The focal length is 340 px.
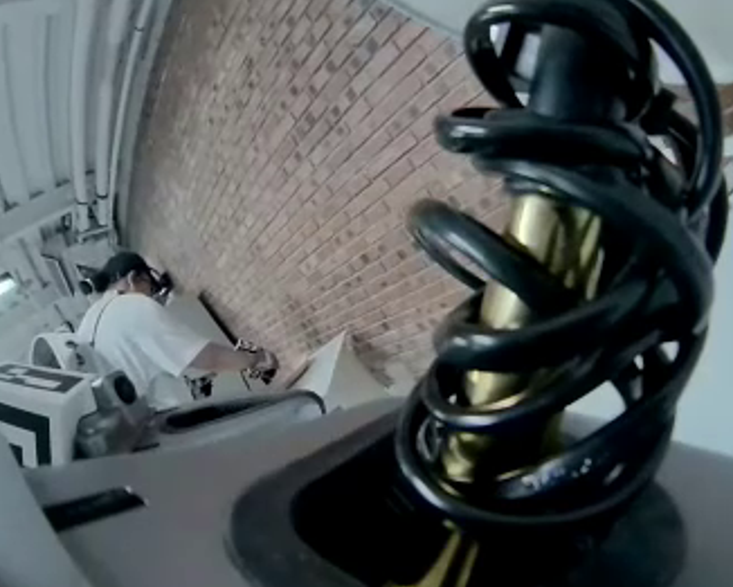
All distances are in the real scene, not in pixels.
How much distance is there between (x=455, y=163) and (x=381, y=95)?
0.310 m

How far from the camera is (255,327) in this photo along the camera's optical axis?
2346 millimetres

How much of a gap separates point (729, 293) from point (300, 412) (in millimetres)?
428

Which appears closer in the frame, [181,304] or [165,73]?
[165,73]

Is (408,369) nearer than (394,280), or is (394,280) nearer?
(394,280)

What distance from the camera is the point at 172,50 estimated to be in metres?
1.433

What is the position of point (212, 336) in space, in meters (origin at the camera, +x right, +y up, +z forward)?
(-1.119, -0.321, 2.531)

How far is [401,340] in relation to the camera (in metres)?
1.502

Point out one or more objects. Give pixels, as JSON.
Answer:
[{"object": "black cord", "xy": [567, 340]}]

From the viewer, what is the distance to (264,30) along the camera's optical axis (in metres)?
1.042

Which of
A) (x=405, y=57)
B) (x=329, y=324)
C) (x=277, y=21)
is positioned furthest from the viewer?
(x=329, y=324)

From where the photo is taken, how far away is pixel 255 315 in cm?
225.1

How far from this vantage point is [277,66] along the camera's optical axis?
1.090m

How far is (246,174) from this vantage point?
4.980 ft

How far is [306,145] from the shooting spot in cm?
120.4

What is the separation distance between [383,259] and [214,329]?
1782 millimetres

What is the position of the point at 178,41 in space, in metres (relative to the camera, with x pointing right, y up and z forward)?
(-0.992, 1.143, 1.369)

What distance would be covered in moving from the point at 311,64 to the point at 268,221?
2.514 ft
